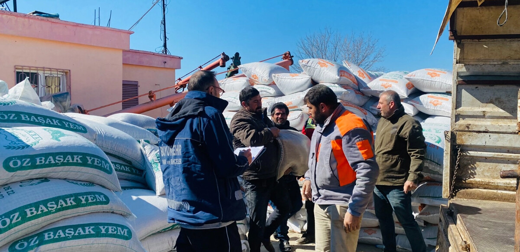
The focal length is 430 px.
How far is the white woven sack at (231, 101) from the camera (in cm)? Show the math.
Edges: (220, 97), (239, 97)
True size: about 27.3 cm
Apparent size = 239 - 220 = 19 px
Distance = focal length * true size / apparent size = 430 * 27.3 / 19 = 617.8 cm
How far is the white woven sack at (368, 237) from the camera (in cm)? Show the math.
Edges: (358, 238), (382, 238)
True size: about 25.1 cm
Apparent size = 382 - 358 = 24 px
Distance = focal length * true size / apparent size = 430 * 25.1 / 24 = 449.7 cm
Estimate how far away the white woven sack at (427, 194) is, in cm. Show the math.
Edges: (411, 194), (447, 199)
True size: about 35.4 cm
Apparent size = sqrt((447 - 411)^2 + (199 - 194)^2) = 36 px
Distance = focal length * true size / apparent size = 430 * 35.4 / 36 = 422.8 cm
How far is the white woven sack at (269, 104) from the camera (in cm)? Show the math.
Edges: (261, 101), (279, 101)
True size: about 24.4 cm
Apparent size = 279 - 261 = 18 px
Distance = focal length * true size / apparent size = 430 * 24.4 / 18 = 582.9 cm
